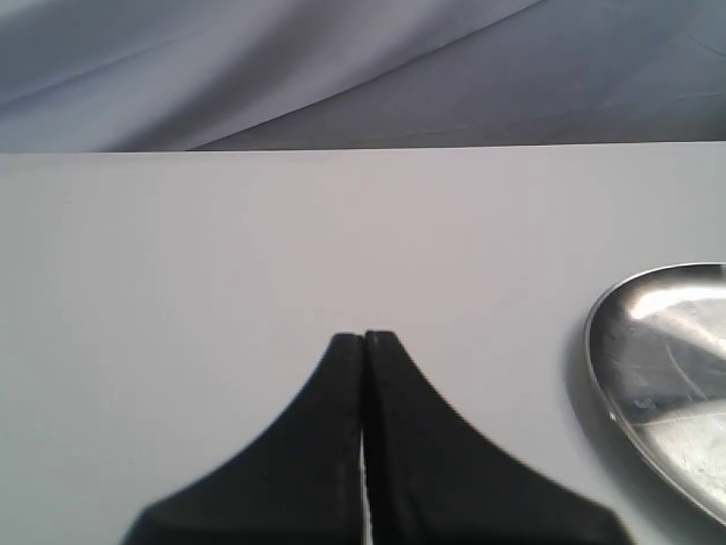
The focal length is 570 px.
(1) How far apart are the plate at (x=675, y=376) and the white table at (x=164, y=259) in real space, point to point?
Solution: roughly 38.1 cm
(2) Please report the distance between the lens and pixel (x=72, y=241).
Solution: roughly 49.8 cm
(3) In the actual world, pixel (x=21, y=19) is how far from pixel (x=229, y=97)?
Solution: roughly 29.8 cm
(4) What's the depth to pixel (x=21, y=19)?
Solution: roughly 77.9 cm
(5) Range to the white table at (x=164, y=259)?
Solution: roughly 47.4 cm
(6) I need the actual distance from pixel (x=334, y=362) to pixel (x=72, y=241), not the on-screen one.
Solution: roughly 46.9 cm
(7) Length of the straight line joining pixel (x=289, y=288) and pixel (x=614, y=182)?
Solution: roughly 34.3 cm
